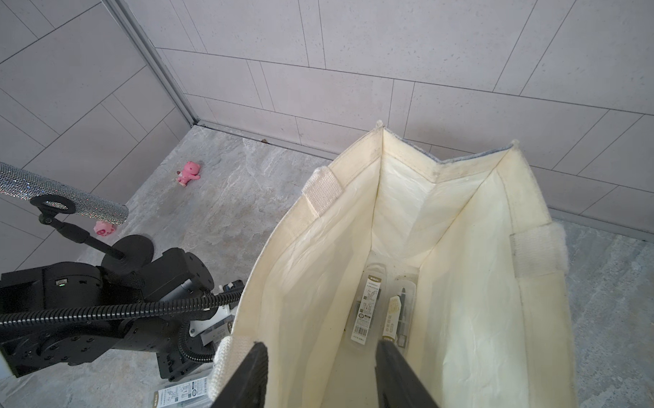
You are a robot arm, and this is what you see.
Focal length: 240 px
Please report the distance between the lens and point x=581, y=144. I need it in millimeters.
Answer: About 399 millimeters from the camera.
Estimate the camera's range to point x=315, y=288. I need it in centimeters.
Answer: That's 33.4 centimeters.
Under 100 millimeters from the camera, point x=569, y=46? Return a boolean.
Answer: false
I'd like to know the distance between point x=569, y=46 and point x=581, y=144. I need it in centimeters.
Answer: Straight line: 16.1 centimeters.
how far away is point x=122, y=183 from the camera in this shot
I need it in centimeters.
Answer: That's 66.9 centimeters.
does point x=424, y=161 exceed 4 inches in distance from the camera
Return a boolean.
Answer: true
